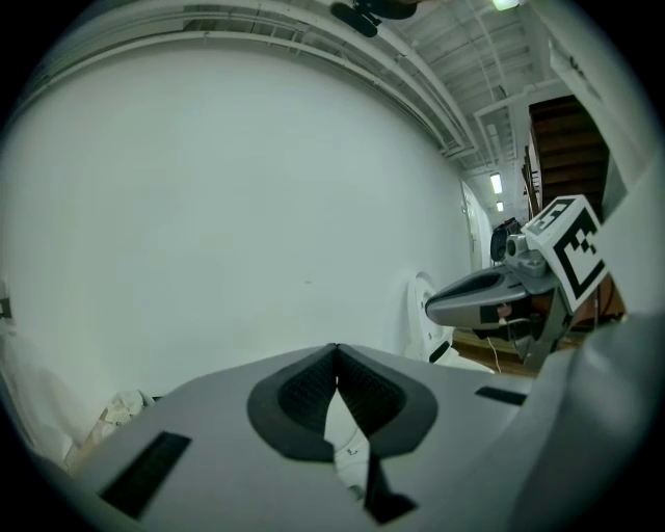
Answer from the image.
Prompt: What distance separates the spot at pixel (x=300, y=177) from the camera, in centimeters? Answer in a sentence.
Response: Along the camera's viewing axis, the spot at pixel (x=300, y=177) is 60.0 cm out.

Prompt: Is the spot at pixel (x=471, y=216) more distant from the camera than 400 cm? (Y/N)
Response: N.

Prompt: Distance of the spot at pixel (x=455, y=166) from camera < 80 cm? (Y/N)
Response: N.

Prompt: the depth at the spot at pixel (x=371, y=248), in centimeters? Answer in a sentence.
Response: The camera is separated from the spot at pixel (x=371, y=248) by 78.6 cm.

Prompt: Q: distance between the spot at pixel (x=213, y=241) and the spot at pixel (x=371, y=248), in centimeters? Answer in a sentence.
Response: The spot at pixel (x=213, y=241) and the spot at pixel (x=371, y=248) sit about 68.3 cm from each other.

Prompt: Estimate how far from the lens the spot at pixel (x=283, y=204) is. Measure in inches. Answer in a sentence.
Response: Relative to the camera, the spot at pixel (x=283, y=204) sits at a depth of 22.0 in.

